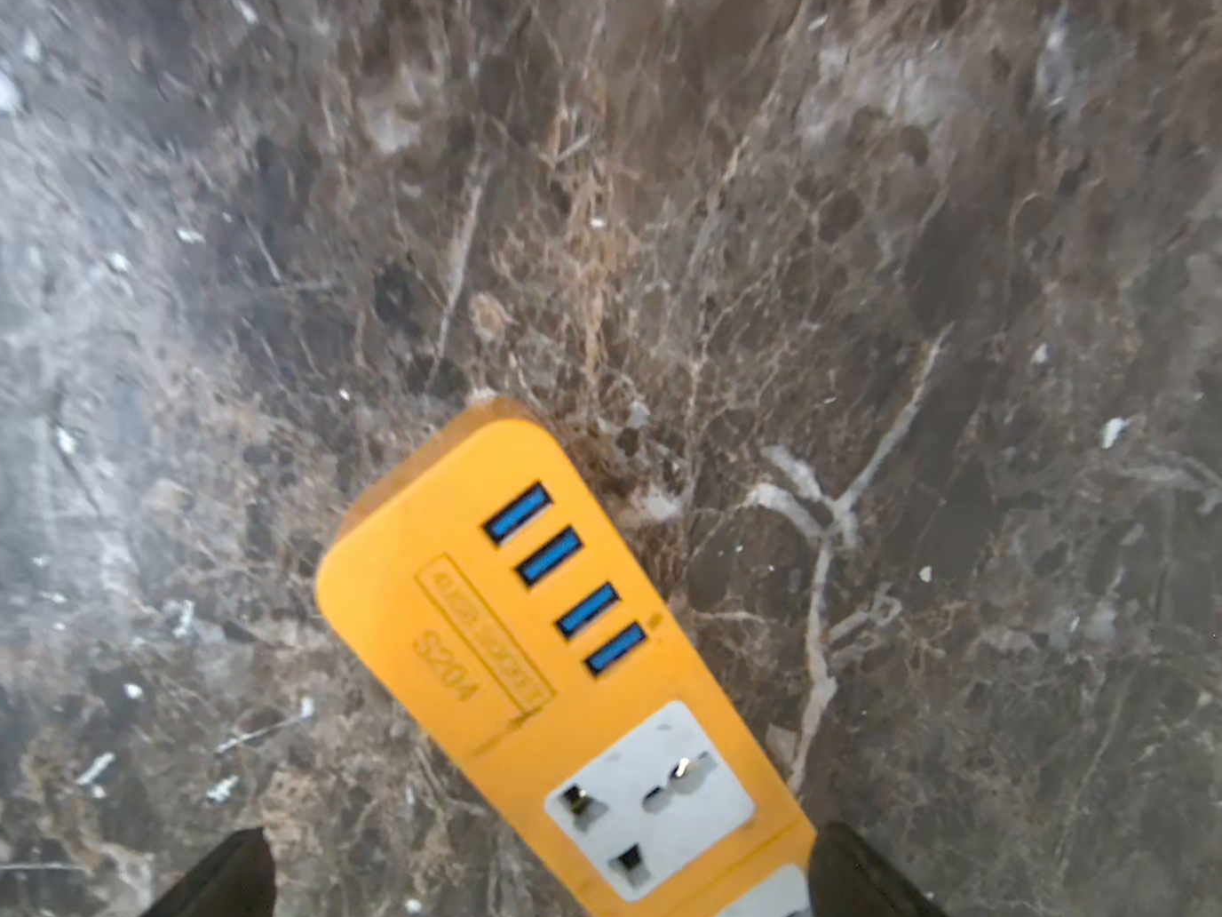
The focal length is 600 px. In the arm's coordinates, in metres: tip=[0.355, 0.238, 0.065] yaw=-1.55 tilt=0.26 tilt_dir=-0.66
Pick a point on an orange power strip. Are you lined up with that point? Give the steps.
Orange power strip: at (519, 635)
Where the gripper would land: (514, 764)
Offset right in the picture ≈ 0.001 m
Offset up in the picture ≈ 0.025 m
Picture right, in the arm's axes = (cos(yaw), sin(yaw)) = (cos(-1.55), sin(-1.55)) = (0.021, -1.000)
Picture up, in the arm's axes = (-sin(yaw), cos(yaw)) = (1.000, 0.021)
Move = offset right × picture right + offset up × picture up = 0.001 × (0.021, -1.000) + 0.025 × (1.000, 0.021) = (0.025, 0.000) m
Target = tip + move = (0.355, 0.238) + (0.025, 0.000) = (0.380, 0.238) m
Length of the move = √(0.025² + 0.000²) = 0.025 m
Lined up (within 0.02 m)? 0.025 ≥ 0.02, so no
